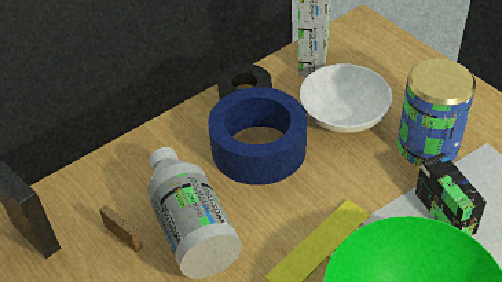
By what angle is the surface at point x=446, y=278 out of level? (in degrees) 49
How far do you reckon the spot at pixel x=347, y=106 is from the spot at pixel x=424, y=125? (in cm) 14.3
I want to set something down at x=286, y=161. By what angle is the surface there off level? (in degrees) 90
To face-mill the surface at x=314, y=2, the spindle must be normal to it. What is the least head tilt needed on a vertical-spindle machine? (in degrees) 90
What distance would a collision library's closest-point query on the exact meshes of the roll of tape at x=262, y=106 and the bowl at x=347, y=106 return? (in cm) 0.7
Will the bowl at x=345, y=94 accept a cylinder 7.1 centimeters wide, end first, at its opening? Yes.
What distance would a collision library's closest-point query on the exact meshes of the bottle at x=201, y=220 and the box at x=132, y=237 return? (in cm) 2.2
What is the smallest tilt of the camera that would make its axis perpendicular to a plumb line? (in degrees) 46
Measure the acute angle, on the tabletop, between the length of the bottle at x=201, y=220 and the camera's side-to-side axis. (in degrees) 66
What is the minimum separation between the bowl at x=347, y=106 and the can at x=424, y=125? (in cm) 1.9
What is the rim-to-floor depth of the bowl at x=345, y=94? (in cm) 3.3
